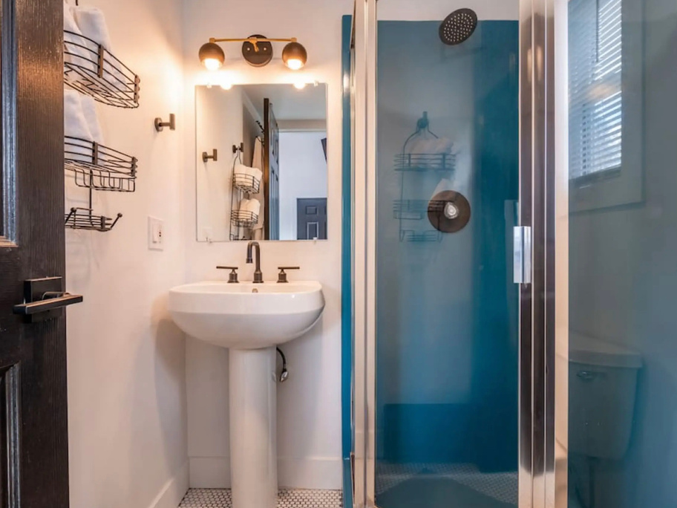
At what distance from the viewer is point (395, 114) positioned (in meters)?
1.32

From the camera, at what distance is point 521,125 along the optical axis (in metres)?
1.00

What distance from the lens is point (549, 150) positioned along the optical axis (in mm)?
911

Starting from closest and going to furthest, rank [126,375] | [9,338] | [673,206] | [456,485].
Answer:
[9,338] < [673,206] < [126,375] < [456,485]

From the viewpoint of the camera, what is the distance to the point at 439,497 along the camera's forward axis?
51.6 inches

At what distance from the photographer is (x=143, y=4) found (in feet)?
3.99

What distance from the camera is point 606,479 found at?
96 centimetres

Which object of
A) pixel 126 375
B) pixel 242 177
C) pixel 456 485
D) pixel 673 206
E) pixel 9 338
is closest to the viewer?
pixel 9 338

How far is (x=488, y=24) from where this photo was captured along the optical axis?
1251mm

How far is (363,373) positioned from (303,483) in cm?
70

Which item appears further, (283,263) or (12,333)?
(283,263)

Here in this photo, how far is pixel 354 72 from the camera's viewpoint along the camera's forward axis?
4.47 feet

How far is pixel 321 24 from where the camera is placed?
1541mm

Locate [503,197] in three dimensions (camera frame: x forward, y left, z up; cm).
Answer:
(129, -62, 21)

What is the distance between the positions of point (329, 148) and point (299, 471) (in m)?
1.45

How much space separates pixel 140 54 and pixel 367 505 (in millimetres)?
1723

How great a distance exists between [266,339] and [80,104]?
2.66 ft

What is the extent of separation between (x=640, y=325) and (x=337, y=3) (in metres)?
1.64

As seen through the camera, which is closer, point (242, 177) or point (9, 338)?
point (9, 338)

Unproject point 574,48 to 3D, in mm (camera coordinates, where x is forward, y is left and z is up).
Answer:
(919, -624, 543)

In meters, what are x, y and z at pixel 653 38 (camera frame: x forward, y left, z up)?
(0.85, -0.77, 0.53)

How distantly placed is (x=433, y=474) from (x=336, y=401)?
0.47m

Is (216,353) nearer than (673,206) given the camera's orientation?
No
